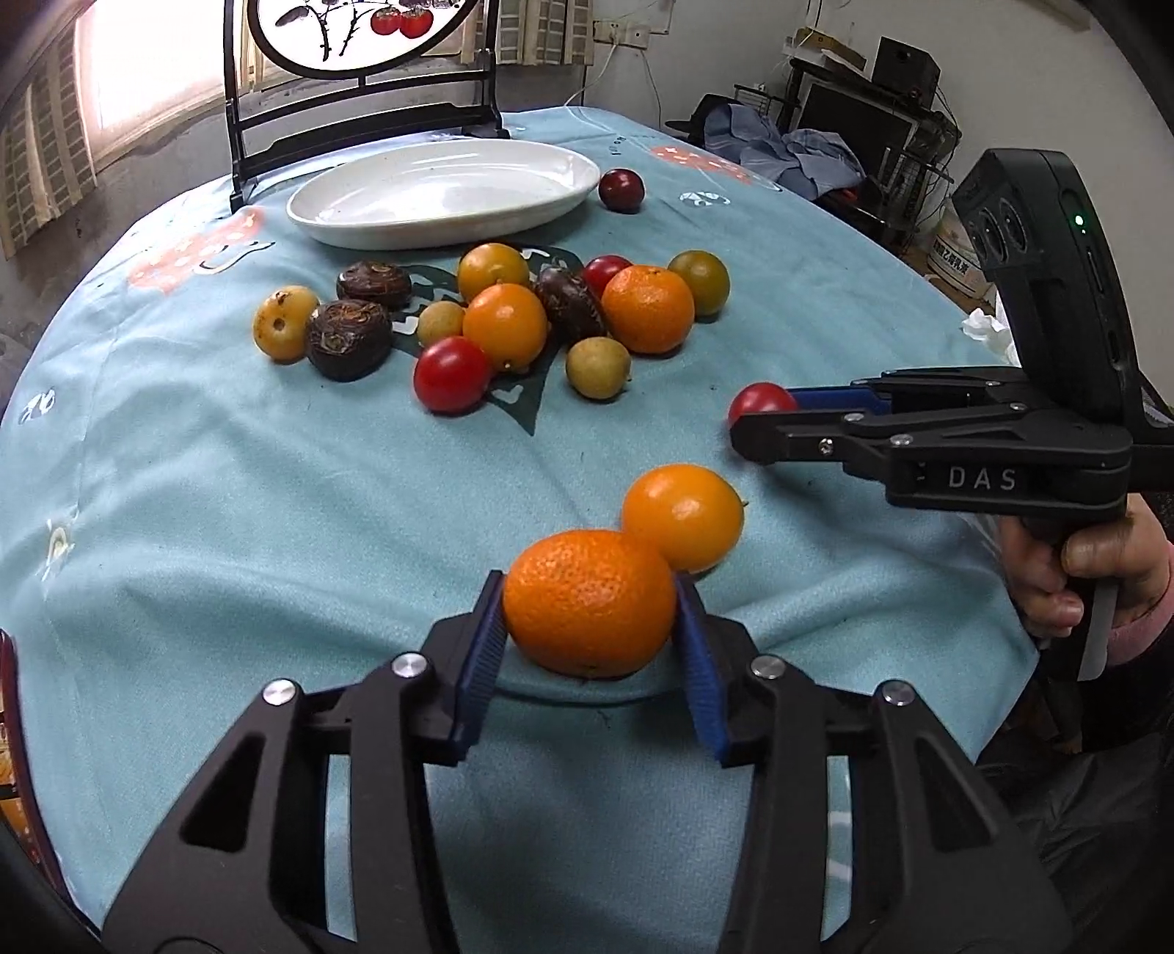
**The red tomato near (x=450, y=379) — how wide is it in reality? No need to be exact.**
Around 0.03 m, I'd say.

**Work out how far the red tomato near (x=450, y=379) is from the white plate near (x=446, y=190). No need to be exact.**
My estimate is 0.28 m.

